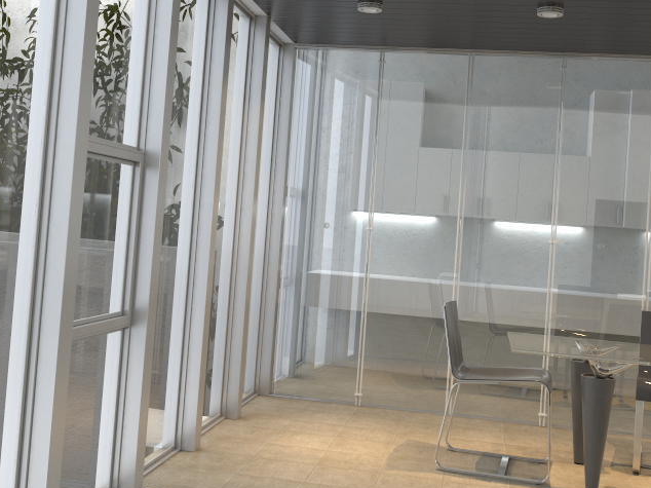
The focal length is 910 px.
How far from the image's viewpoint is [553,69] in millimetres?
6614

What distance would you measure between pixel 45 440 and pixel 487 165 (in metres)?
4.23

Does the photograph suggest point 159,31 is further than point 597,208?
No

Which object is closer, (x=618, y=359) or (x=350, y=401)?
(x=618, y=359)

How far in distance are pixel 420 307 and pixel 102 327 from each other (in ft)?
10.9

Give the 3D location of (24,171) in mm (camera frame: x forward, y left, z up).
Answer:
(3236, 1082, 261)

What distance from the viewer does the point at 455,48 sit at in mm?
6677

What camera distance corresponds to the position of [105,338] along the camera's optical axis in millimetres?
4095

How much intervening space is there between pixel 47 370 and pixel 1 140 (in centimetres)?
88

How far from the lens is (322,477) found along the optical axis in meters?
4.90

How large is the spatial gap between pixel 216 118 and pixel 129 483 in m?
2.04

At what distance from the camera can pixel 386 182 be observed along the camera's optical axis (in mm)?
6828

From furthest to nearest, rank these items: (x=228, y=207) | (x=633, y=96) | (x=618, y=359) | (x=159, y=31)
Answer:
(x=633, y=96), (x=228, y=207), (x=618, y=359), (x=159, y=31)

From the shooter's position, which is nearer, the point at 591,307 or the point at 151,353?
the point at 151,353

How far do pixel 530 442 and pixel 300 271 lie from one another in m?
2.07

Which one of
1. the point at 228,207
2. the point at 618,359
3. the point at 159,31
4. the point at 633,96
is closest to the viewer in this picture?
the point at 159,31

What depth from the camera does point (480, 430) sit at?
6.35 metres

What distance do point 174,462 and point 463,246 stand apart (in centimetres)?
284

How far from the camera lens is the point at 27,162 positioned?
128 inches

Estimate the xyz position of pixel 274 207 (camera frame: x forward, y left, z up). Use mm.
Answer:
(6979, 391, 285)

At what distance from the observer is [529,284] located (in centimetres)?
666

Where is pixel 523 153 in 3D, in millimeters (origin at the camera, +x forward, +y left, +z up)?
(6672, -1446, 663)

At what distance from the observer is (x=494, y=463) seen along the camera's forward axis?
5.48 meters
